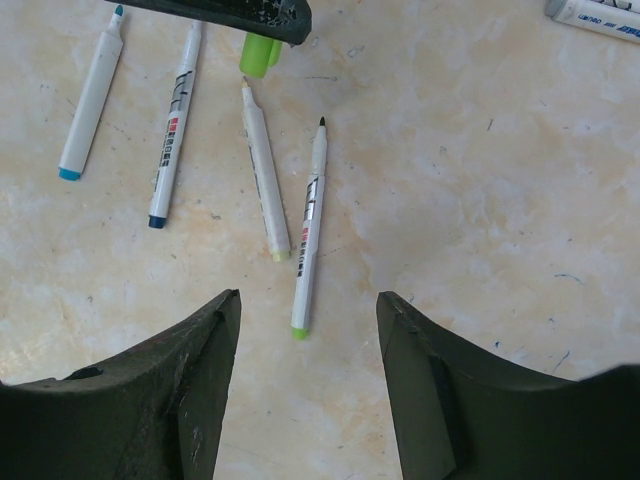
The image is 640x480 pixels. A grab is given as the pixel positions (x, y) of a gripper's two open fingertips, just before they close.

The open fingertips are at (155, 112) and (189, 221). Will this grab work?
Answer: No

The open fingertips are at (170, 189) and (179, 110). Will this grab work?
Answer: No

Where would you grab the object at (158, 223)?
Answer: [[154, 121], [203, 131]]

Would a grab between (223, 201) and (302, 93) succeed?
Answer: Yes

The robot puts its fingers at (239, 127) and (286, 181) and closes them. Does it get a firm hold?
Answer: No

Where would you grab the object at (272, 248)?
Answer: [[238, 173], [292, 162]]

